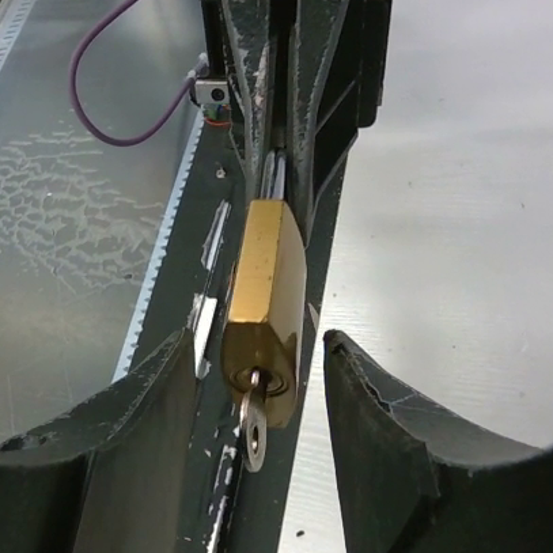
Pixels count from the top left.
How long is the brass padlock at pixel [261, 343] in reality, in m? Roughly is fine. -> Estimated 0.05 meters.
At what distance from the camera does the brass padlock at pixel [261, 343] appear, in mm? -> Roughly 114 millimeters.
